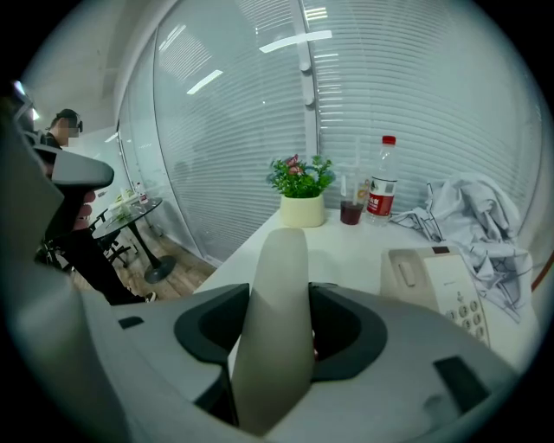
Depth of the point at (x=260, y=196) minus depth of the point at (x=326, y=153) (millimeters)?
188
Please compute the straight-line distance between the point at (x=276, y=135) and the point at (x=324, y=247). [millimeters]
383
Depth ordering question: the point at (x=385, y=234) in front of the point at (x=174, y=173) relative to the camera? (Y/N)
Y
What is the range offset of the point at (x=184, y=173) behind the point at (x=276, y=135) (millimeters)?
332
Estimate depth: the point at (x=324, y=247). [millimeters]
260
